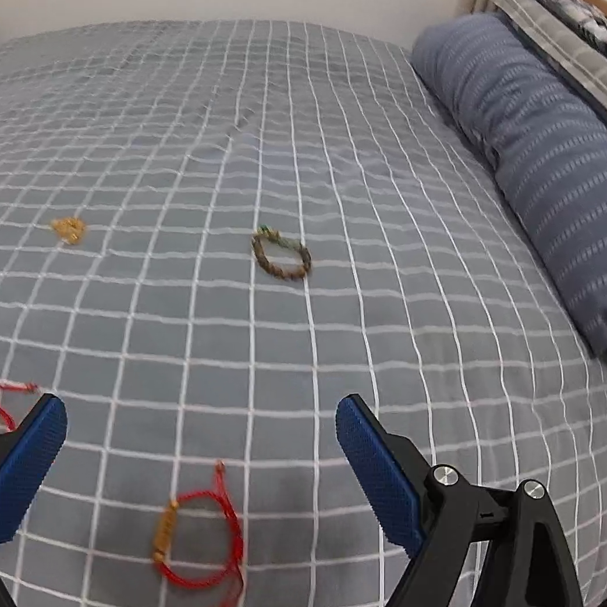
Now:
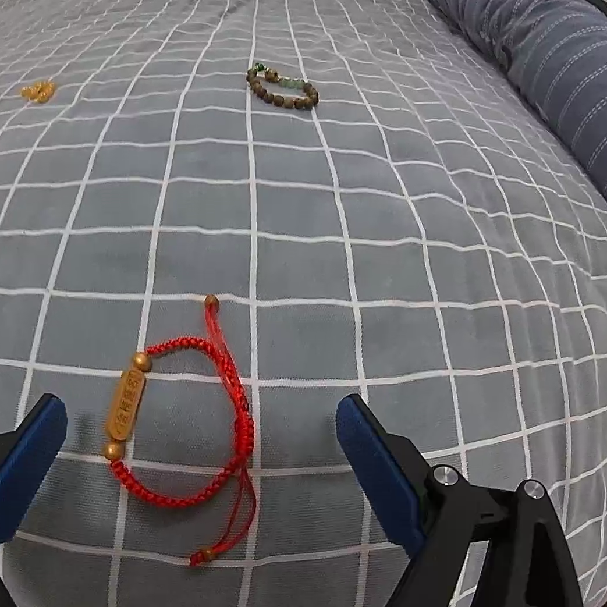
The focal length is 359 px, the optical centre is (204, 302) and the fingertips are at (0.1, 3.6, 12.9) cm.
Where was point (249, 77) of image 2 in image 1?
[255, 243]
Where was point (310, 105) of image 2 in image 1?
[303, 273]
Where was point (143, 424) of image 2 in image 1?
[175, 540]
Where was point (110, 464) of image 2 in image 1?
[156, 563]
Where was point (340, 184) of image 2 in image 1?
[318, 362]
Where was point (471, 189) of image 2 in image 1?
[429, 347]
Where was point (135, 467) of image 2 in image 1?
[171, 565]
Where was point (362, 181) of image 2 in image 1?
[337, 357]
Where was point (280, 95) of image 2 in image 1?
[279, 264]
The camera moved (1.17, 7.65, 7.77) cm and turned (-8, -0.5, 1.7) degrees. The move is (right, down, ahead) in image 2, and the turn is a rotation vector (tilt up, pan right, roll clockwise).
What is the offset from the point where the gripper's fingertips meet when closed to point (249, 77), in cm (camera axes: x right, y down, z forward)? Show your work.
Match in image 1: (255, 243)
Lens distortion: too large to triangulate
Depth by eye ≈ 24.6 cm
Right of the camera ≈ 3.6 cm
Down from the camera ≈ -18.1 cm
From the fingertips = (right, down, depth) − fingertips = (3.6, -18.1, 24.6) − (0.1, 3.6, 12.9) = (3.5, -21.7, 11.7) cm
If I closed now, would that point be between the fingertips? no
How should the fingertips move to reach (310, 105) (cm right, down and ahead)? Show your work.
Match in image 1: (303, 273)
Lens distortion: too large to triangulate
Depth by eye ≈ 23.3 cm
Right of the camera ≈ 8.0 cm
Down from the camera ≈ -14.9 cm
From the fingertips = (right, down, depth) − fingertips = (8.0, -14.9, 23.3) − (0.1, 3.6, 12.9) = (7.9, -18.5, 10.4) cm
If I closed now, would that point be between the fingertips? no
